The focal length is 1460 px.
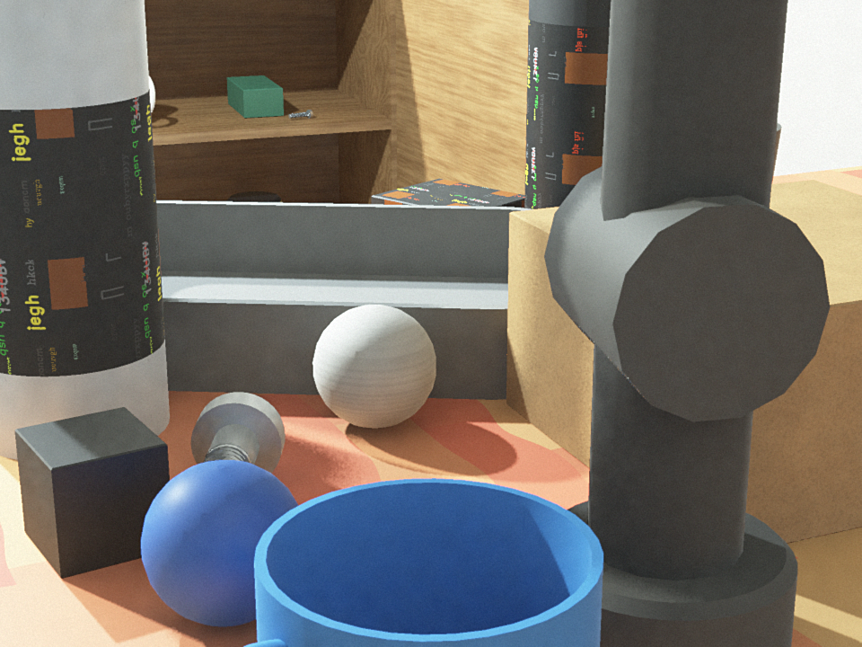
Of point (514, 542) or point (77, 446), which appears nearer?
point (514, 542)

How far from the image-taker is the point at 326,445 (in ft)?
2.151

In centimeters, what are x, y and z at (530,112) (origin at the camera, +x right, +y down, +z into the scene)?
(6.1, -12.9, 89.4)

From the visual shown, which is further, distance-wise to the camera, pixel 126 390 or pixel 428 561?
pixel 126 390

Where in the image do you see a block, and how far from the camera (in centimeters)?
(89,488), 53.3 centimeters

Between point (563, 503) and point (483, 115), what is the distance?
3.711ft

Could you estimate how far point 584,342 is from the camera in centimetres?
61.9

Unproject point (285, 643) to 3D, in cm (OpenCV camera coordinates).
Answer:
(-3.6, 7.9, 36.1)

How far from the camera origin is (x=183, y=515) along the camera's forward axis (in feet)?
1.574

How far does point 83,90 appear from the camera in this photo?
0.594 meters

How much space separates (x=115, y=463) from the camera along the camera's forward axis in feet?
1.757

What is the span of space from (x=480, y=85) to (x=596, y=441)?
49.27 inches

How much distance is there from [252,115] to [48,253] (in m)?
1.348

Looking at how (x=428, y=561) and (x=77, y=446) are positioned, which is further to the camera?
(x=77, y=446)

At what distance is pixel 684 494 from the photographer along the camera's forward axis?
45.4cm

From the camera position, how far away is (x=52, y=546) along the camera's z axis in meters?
0.539

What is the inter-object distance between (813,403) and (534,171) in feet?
1.246

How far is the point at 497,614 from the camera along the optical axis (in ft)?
1.422
